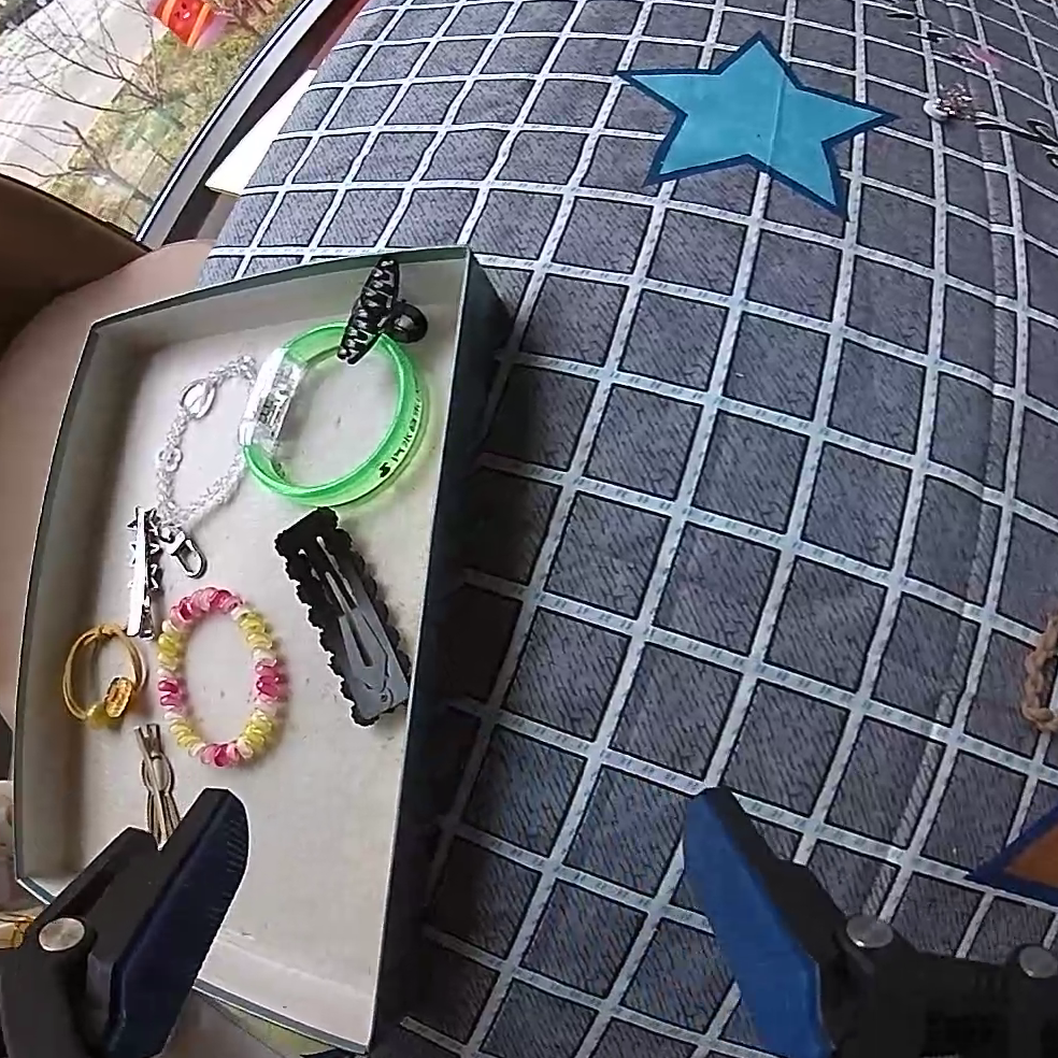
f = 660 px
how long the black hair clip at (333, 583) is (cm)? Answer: 8.0 cm
